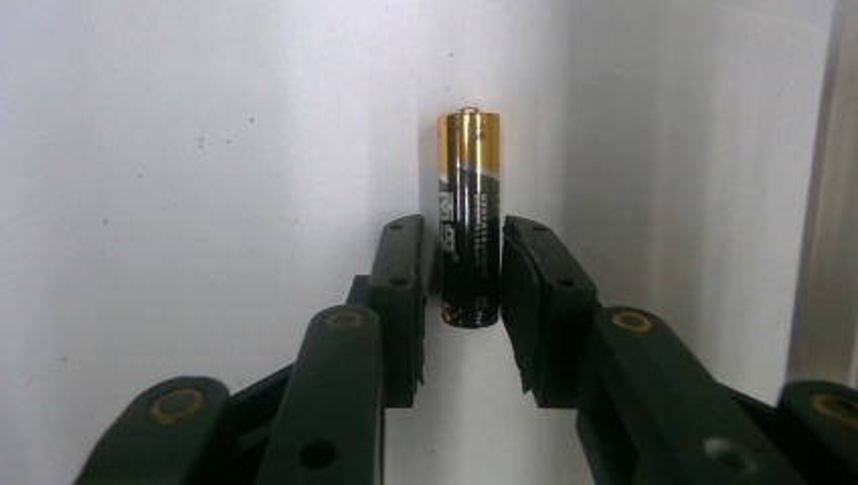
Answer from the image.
What is the true length of the battery, not its size in pixels?
Answer:
Approximately 0.046 m.
Would you mind estimating how wide the battery is?
Answer:
I'd say 0.013 m.
Checking: how far is the battery from my camera right now?
Answer:
It's roughly 0.095 m from the lens.
